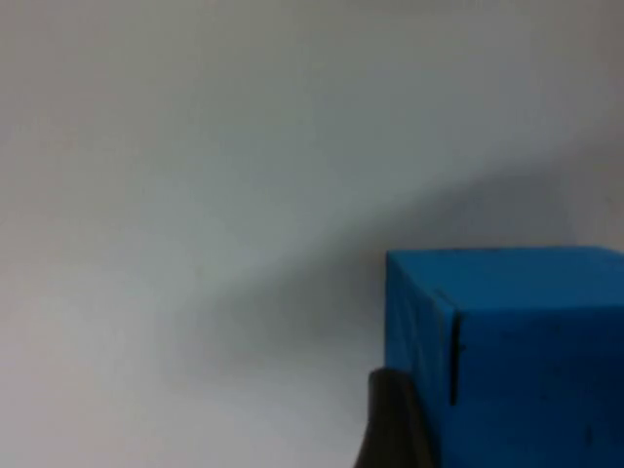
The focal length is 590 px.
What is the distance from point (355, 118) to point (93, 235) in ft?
0.199

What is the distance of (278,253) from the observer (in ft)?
0.422

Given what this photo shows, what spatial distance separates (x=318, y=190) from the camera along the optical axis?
127 mm

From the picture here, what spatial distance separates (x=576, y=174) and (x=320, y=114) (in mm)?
61

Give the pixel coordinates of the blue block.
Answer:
[517,351]

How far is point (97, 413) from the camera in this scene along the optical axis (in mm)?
134

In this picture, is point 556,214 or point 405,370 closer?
point 405,370

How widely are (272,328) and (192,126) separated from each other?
0.047m

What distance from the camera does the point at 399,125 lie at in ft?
0.417

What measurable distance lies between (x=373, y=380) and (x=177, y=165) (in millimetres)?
59

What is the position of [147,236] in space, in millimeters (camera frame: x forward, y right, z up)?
(128, -35, 3)

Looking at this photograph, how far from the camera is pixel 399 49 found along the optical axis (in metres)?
0.124

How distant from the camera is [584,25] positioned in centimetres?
13.0

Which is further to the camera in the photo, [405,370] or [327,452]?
[327,452]

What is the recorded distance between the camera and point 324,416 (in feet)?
0.451

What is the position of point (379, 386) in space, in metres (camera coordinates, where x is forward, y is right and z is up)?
(0.105, 0.012, -0.024)

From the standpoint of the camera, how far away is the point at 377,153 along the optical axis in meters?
0.127
